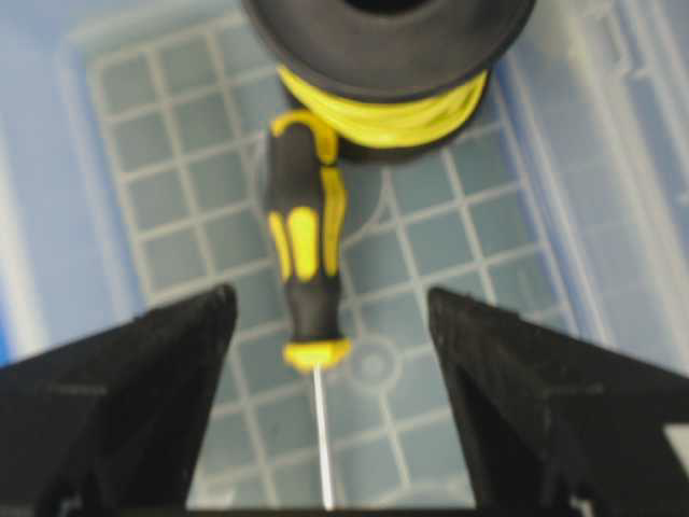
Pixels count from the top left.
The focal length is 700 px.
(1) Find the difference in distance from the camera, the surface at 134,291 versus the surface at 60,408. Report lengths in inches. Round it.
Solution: approximately 8 inches
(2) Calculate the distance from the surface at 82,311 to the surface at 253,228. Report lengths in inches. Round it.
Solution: approximately 3 inches
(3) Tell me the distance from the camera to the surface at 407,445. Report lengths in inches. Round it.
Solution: approximately 11 inches
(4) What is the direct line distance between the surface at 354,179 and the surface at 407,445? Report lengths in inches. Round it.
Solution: approximately 4 inches
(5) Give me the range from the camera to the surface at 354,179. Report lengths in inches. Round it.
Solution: approximately 11 inches
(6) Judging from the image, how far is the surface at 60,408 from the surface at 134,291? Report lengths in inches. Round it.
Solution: approximately 8 inches
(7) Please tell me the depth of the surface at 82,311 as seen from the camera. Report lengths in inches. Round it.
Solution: approximately 11 inches
